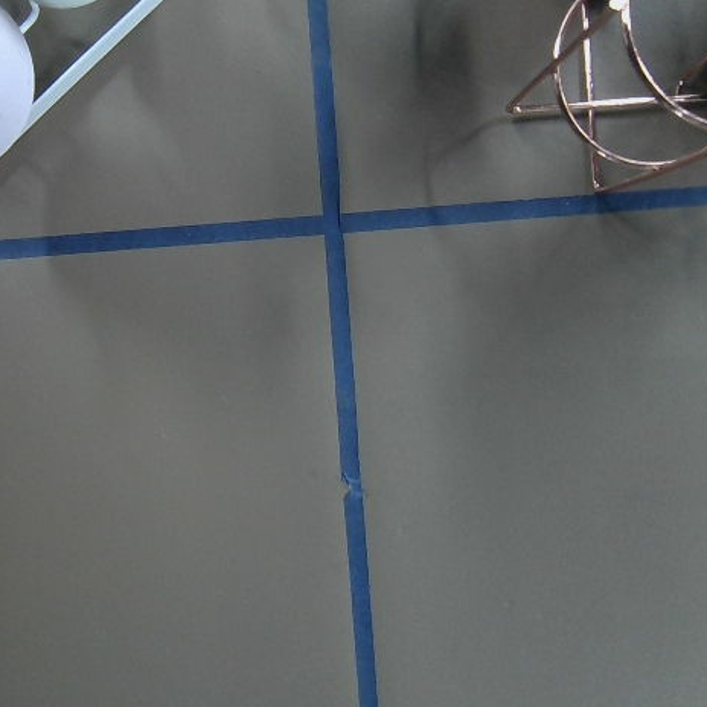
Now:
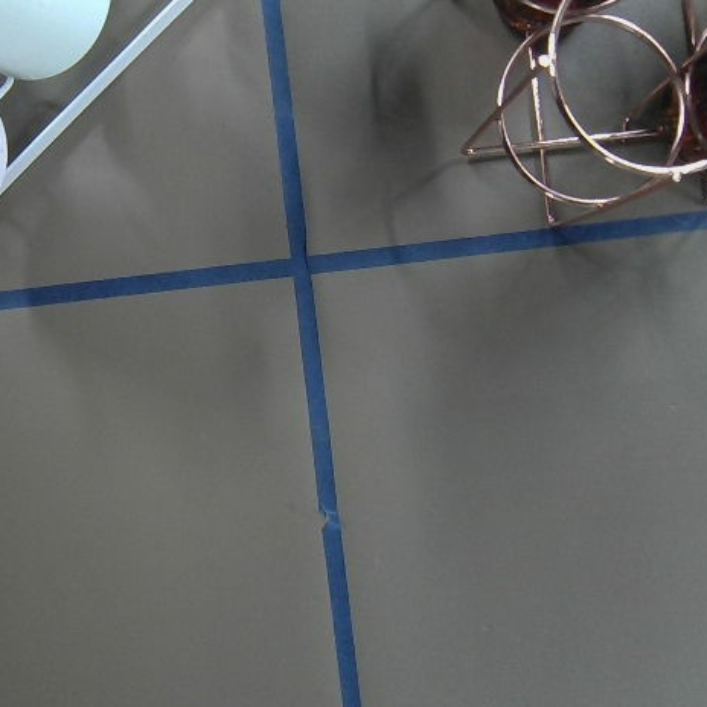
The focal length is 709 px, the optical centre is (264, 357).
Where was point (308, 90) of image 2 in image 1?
[348, 38]
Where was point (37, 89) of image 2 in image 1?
[62, 25]
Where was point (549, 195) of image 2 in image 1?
[601, 155]
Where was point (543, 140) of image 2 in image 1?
[592, 101]
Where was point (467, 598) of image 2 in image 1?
[489, 573]
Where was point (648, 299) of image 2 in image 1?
[692, 272]
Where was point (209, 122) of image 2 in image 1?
[242, 68]
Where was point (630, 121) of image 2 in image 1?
[683, 84]
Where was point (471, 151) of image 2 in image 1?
[517, 109]
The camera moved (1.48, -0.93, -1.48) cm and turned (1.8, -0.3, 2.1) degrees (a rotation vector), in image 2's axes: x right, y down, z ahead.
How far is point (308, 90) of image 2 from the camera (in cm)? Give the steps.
Match in image 1: (348, 38)
Lens distortion: small
Corrected for the turn = (348, 38) rotated by (-1.8, 0.3, -2.1) degrees = (339, 61)
Shift in x = 339 - 308 = 31 px
Pixels from centre = 339 - 264 = 75 px
Depth = (focal length * move right - pixels from centre * move ahead) / shift = (709 * 1.48 - 75 * (-1.48)) / 31 = (1049.32 - (-111)) / 31 = 1160.32 / 31 = 37.4 cm
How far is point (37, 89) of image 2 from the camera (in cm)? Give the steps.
Match in image 1: (62, 25)
Lens distortion: small
Corrected for the turn = (62, 25) rotated by (-1.8, 0.3, -2.1) degrees = (57, 60)
Shift in y = 60 - 89 = -29 px
Pixels from centre = 60 - 357 = -297 px
Depth = (focal length * move down - pixels from centre * move ahead) / shift = (709 * (-0.93) - (-297) * (-1.48)) / (-29) = (-659.37 - 439.56) / (-29) = -1098.93 / (-29) = 37.9 cm
